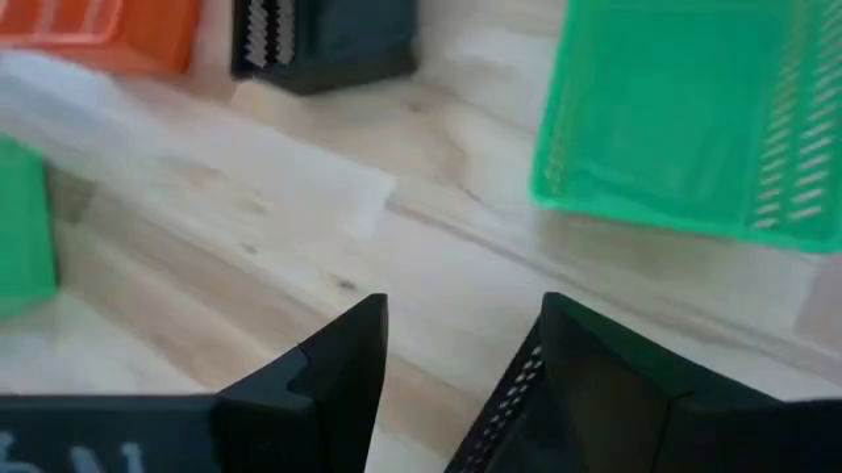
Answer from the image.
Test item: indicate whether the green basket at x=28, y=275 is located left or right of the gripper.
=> left
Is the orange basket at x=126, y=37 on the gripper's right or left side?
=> left
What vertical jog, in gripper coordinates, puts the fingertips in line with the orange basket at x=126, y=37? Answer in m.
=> 0.082 up
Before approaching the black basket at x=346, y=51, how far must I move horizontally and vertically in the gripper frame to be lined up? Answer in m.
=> 0.054 to the left, 0.070 up
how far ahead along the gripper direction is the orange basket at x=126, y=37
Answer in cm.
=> 20.7
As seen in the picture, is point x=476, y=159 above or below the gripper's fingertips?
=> above
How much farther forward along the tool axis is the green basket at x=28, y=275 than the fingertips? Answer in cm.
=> 18.3
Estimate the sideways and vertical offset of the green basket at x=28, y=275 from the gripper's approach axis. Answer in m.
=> 0.300 to the left, 0.076 down
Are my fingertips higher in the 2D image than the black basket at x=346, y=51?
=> no
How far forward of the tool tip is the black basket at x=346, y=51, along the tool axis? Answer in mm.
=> 159
